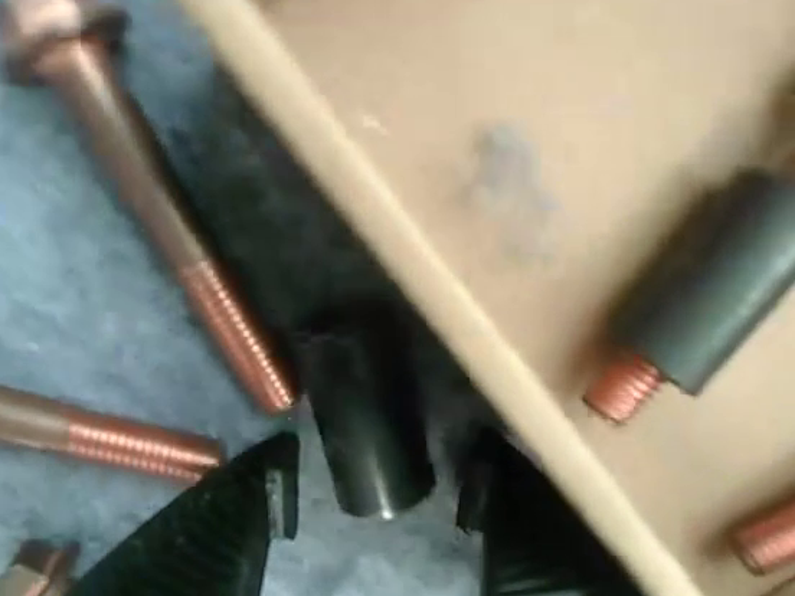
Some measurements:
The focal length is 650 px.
the smooth black cylindrical sleeve at (370, 419) len:
3.5 centimetres
gripper opening for the smooth black cylindrical sleeve at (370, 419):
1.8 centimetres
direct distance the copper-coloured hex-head bolt at (149, 218)–the smooth black cylindrical sleeve at (370, 419):
4.7 centimetres
